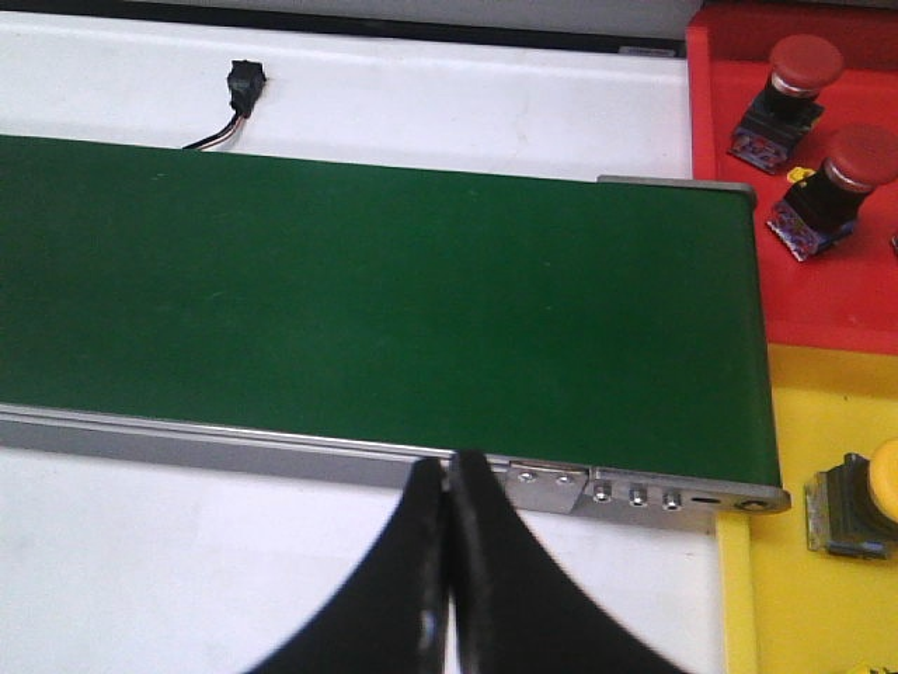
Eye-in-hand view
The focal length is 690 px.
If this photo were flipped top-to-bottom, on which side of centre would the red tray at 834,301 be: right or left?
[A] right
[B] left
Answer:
[A] right
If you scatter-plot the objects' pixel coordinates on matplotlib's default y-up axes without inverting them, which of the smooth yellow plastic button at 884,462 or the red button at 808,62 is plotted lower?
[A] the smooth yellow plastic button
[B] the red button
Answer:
[B] the red button
